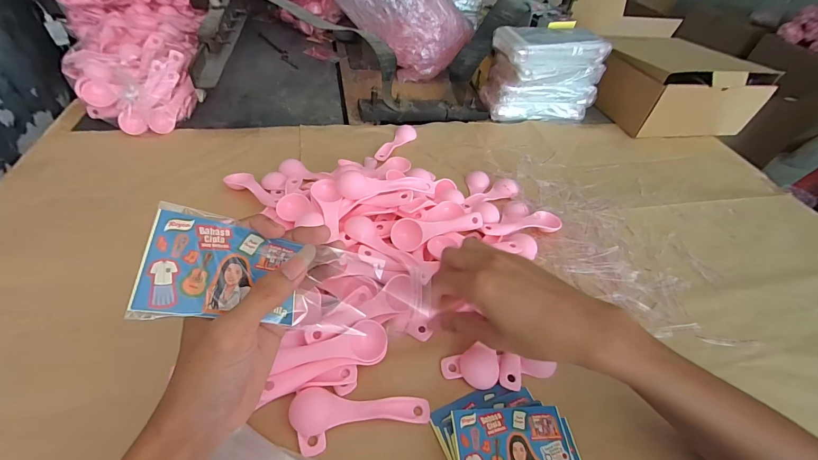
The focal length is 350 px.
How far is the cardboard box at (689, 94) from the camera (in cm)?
69.4
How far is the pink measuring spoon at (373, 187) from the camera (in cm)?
40.0
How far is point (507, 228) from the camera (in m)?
0.43
